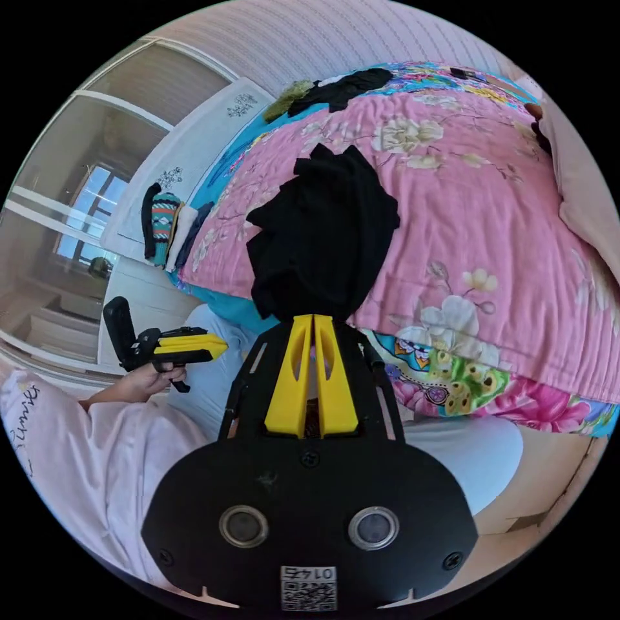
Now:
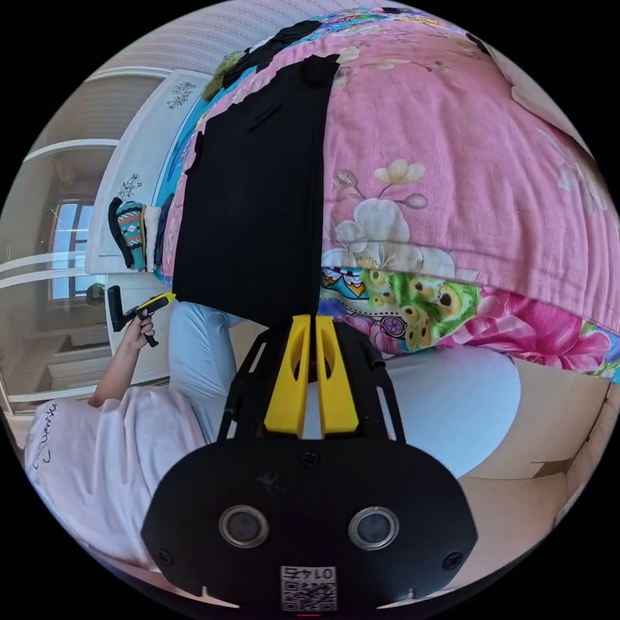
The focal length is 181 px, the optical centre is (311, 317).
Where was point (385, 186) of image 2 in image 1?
[469, 289]
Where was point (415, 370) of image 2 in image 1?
[452, 431]
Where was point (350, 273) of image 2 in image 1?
[422, 349]
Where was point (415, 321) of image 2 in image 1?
[458, 393]
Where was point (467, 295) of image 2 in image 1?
[501, 379]
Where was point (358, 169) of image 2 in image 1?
[450, 266]
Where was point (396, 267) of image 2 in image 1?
[461, 352]
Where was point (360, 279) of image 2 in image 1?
[427, 356]
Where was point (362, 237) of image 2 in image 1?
[443, 324]
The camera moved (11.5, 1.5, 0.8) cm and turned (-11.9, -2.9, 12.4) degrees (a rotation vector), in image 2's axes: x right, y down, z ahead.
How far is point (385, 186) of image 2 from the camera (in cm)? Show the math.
Match in image 1: (469, 289)
Lens distortion: too large to triangulate
Depth by eye ≈ 13.7 cm
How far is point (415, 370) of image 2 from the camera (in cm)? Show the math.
Match in image 1: (452, 431)
Lens distortion: too large to triangulate
Depth by eye ≈ 18.3 cm
